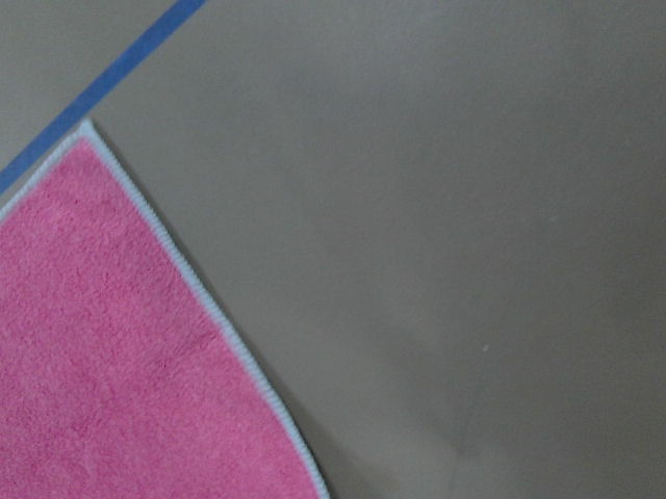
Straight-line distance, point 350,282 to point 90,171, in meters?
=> 0.144m
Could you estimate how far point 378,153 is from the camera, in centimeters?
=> 19.6cm
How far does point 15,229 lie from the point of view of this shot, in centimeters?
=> 25.9cm
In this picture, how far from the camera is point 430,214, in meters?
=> 0.191m
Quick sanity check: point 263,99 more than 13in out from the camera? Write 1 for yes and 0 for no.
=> 0
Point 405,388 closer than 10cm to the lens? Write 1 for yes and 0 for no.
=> 0
